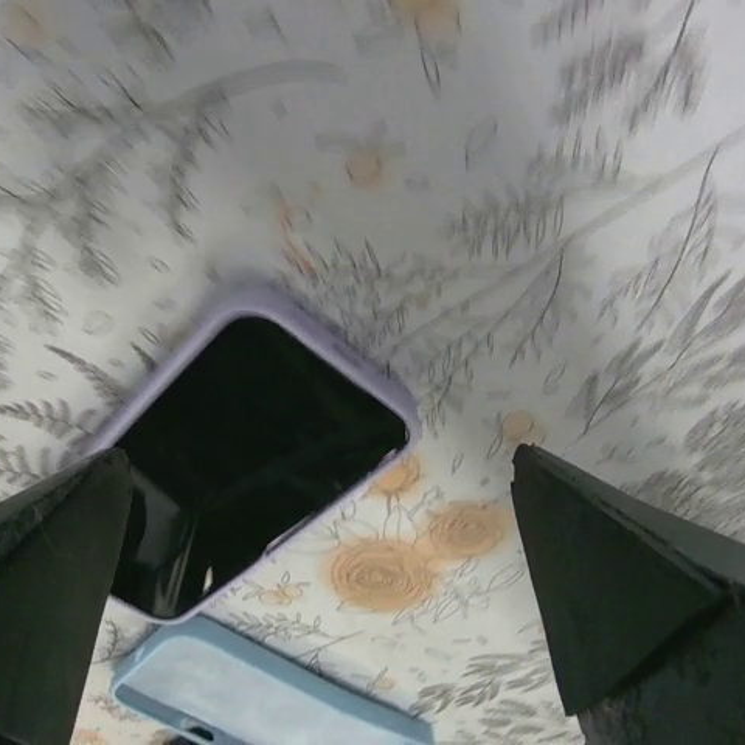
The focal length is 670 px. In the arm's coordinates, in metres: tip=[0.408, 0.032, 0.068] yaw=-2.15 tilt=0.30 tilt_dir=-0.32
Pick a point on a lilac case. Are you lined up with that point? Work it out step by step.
Lilac case: pixel (255, 301)
Where the gripper would land: (335, 338)
Error right in the image ~ -0.023 m
Error up in the image ~ 0.011 m
Image right, in the arm's axes = (cos(yaw), sin(yaw)) = (cos(-2.15), sin(-2.15)) = (-0.547, -0.837)
Image up, in the arm's axes = (-sin(yaw), cos(yaw)) = (0.837, -0.547)
Move = error right * image right + error up * image up = -0.023 * (-0.547, -0.837) + 0.011 * (0.837, -0.547) = (0.022, 0.013) m
Target = tip + move = (0.408, 0.032) + (0.022, 0.013) = (0.430, 0.045) m
Length of the move = sqrt(0.022**2 + 0.013**2) = 0.026 m
Lined up (within 0.02 m)? 0.026 >= 0.02, so no
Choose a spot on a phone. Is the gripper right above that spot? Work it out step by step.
Phone: pixel (269, 419)
Where the gripper would land: (335, 338)
Error right in the image ~ -0.020 m
Error up in the image ~ -0.028 m
Image right, in the arm's axes = (cos(yaw), sin(yaw)) = (cos(-2.15), sin(-2.15)) = (-0.547, -0.837)
Image up, in the arm's axes = (-sin(yaw), cos(yaw)) = (0.837, -0.547)
Move = error right * image right + error up * image up = -0.020 * (-0.547, -0.837) + (-0.028) * (0.837, -0.547) = (-0.012, 0.032) m
Target = tip + move = (0.408, 0.032) + (-0.012, 0.032) = (0.396, 0.064) m
Length of the move = sqrt((-0.012)**2 + 0.032**2) = 0.034 m
Lined up (within 0.02 m)? 0.034 >= 0.02, so no
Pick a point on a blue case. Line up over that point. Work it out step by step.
Blue case: pixel (204, 682)
Where the gripper would land: (335, 338)
Error right in the image ~ -0.063 m
Error up in the image ~ -0.196 m
Image right, in the arm's axes = (cos(yaw), sin(yaw)) = (cos(-2.15), sin(-2.15)) = (-0.547, -0.837)
Image up, in the arm's axes = (-sin(yaw), cos(yaw)) = (0.837, -0.547)
Move = error right * image right + error up * image up = -0.063 * (-0.547, -0.837) + (-0.196) * (0.837, -0.547) = (-0.130, 0.160) m
Target = tip + move = (0.408, 0.032) + (-0.130, 0.160) = (0.278, 0.192) m
Length of the move = sqrt((-0.130)**2 + 0.160**2) = 0.206 m
Lined up to begin with (within 0.02 m)? 0.206 >= 0.02, so no
